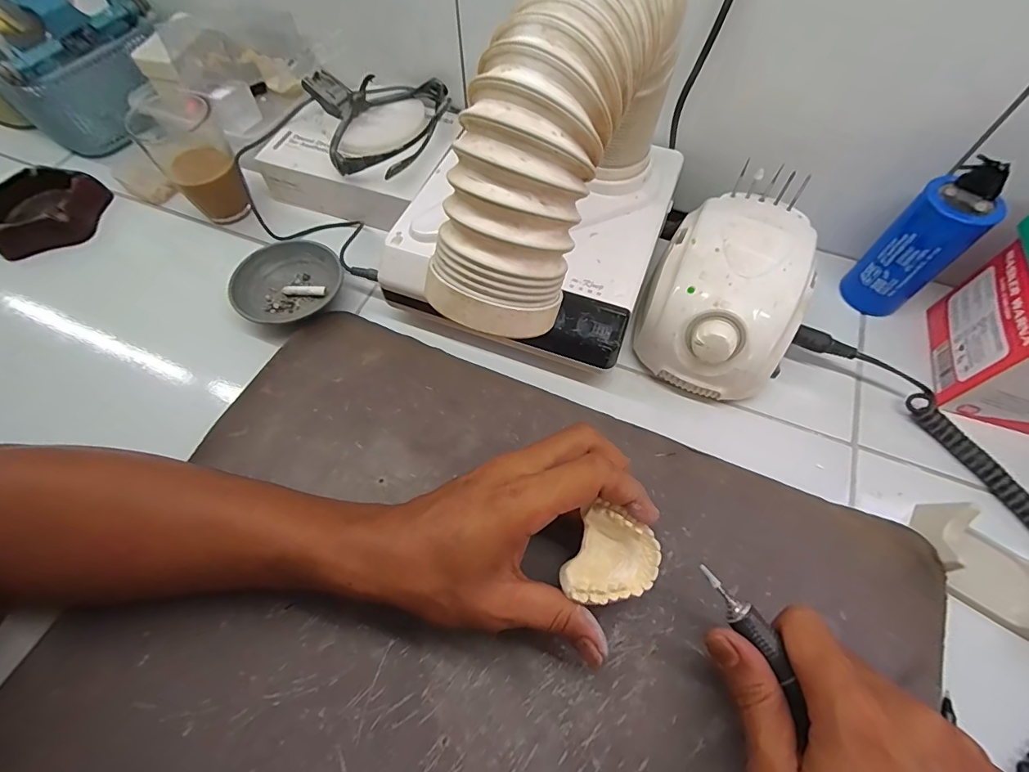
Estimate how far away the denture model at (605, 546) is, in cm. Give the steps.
Endpoints: (622, 508), (583, 605)
Physical span ~ 5.8 cm
Apparent span = sqrt((622 - 583)**2 + (605 - 508)**2) = 105 px
Focal length ~ 460 px
Distance = focal length * physical span / apparent span = 460 * 5.8 / 105 = 25.4 cm
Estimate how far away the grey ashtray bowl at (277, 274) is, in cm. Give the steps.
Endpoints: (228, 282), (342, 282)
Physical span ~ 9.8 cm
Apparent span = 342 - 228 = 114 px
Distance = focal length * physical span / apparent span = 460 * 9.8 / 114 = 39.5 cm
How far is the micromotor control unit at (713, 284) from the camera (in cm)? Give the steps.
Endpoints: (767, 201), (695, 394)
Physical span ~ 15.6 cm
Apparent span = sqrt((767 - 695)**2 + (394 - 201)**2) = 206 px
Distance = focal length * physical span / apparent span = 460 * 15.6 / 206 = 34.8 cm
